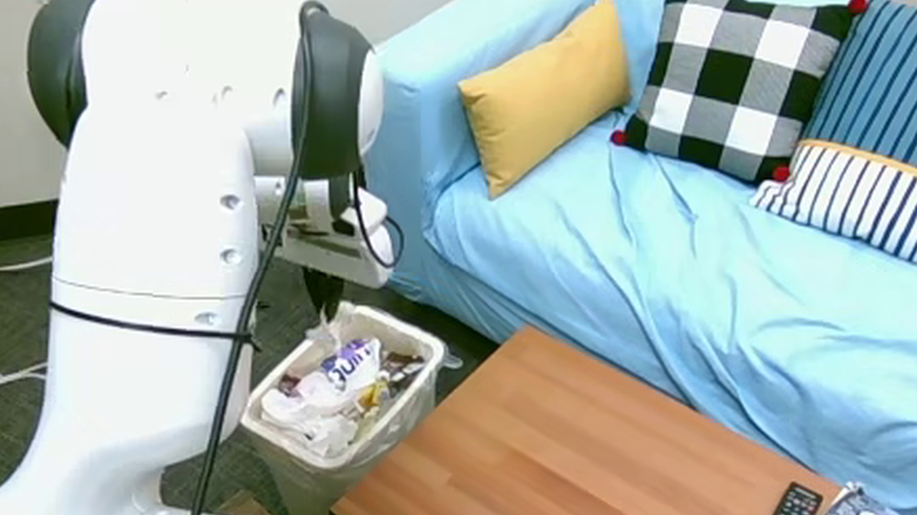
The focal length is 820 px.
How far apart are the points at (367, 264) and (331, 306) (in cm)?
12.1
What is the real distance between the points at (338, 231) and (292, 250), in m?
0.110
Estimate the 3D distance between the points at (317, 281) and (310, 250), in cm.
5.7
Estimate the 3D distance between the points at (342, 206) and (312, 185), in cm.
4.2
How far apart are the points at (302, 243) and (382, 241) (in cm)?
11.4
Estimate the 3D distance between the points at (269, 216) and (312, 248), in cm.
17.3
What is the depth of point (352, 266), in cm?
107.3
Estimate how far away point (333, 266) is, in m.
1.088
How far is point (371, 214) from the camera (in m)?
1.034
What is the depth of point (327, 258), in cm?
108.4
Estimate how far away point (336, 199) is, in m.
0.906
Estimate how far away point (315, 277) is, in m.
1.128
